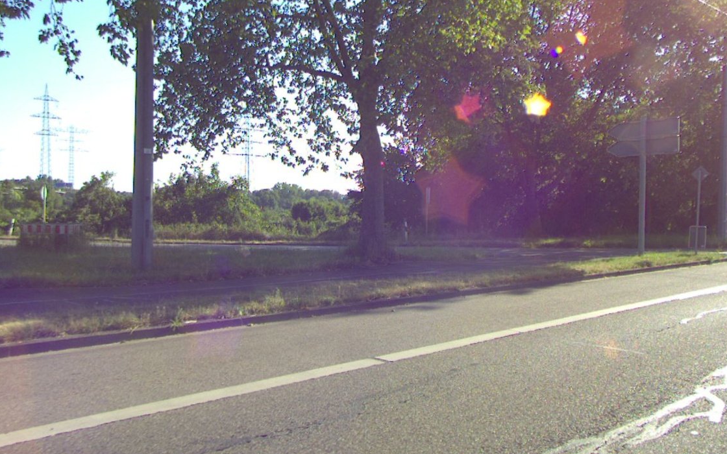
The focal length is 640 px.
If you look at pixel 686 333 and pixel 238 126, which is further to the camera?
pixel 238 126

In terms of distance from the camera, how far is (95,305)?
8.38 m

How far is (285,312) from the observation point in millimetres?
9123

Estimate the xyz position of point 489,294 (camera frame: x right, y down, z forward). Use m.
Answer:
(2.22, 1.17, 11.99)

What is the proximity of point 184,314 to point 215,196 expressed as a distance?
32372 millimetres

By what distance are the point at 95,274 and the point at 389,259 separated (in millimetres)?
8053

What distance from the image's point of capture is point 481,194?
38.2m

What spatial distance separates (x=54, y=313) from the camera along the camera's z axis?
7748 millimetres

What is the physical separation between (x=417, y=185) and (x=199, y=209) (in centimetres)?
1932

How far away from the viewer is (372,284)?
11.5 metres

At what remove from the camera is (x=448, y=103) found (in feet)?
52.3

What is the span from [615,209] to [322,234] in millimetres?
26354

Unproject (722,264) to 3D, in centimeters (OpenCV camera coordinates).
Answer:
(1040, 105, 2027)

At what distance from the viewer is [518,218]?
44.4m

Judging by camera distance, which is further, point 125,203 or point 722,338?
point 125,203

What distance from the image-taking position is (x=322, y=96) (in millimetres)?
21891

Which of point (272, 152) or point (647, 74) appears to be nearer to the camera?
point (272, 152)

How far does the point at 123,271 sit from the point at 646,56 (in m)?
30.7

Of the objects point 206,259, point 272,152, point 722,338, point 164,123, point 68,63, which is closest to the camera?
point 722,338

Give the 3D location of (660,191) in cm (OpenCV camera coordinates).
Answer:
(1745, -210, 4056)

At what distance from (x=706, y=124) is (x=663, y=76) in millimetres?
6114

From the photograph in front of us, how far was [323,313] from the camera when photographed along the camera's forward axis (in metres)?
9.51

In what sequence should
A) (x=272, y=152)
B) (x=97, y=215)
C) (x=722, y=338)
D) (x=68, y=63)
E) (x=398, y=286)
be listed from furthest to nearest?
1. (x=97, y=215)
2. (x=272, y=152)
3. (x=68, y=63)
4. (x=398, y=286)
5. (x=722, y=338)
